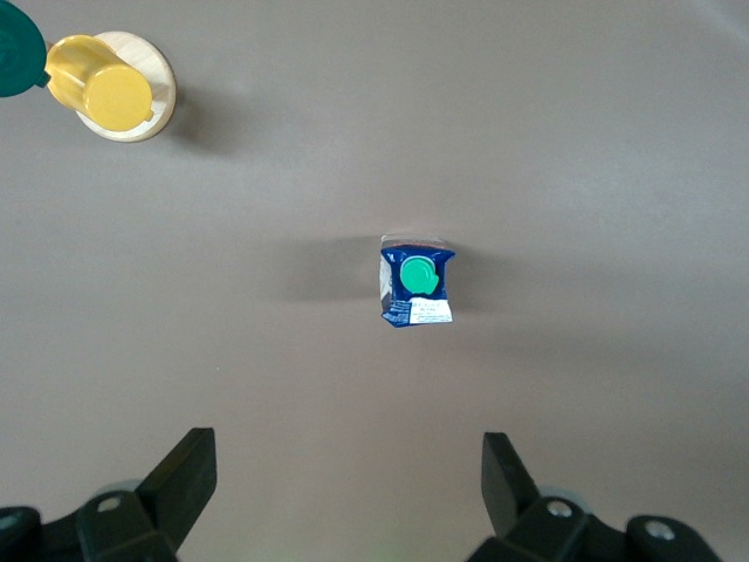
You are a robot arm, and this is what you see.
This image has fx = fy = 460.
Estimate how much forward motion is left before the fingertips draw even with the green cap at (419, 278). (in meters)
0.253 m.
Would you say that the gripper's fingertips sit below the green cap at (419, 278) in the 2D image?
Yes.
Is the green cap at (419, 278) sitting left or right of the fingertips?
Right.
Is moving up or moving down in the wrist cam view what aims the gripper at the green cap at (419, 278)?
Up.
